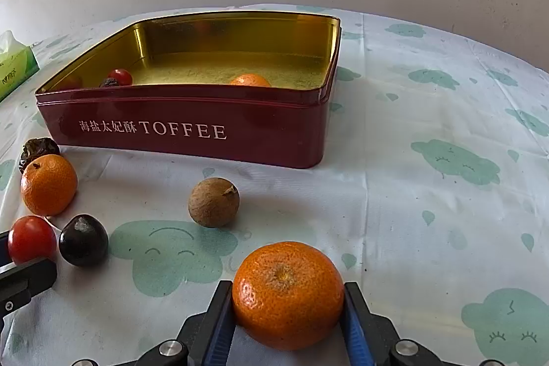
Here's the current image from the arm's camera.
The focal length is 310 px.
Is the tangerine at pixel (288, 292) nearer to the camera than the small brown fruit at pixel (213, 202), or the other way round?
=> tangerine
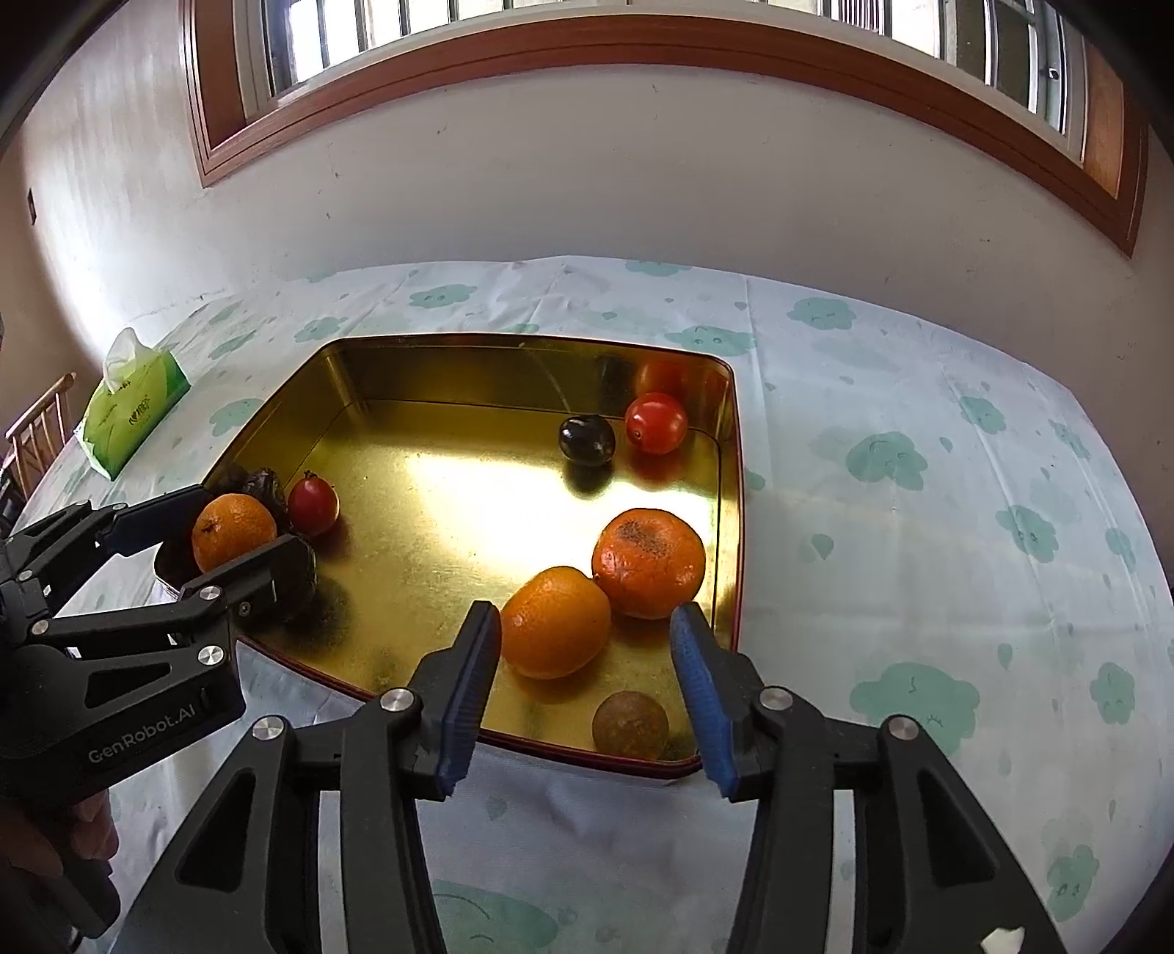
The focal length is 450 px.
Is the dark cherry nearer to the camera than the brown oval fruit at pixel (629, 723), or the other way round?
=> brown oval fruit
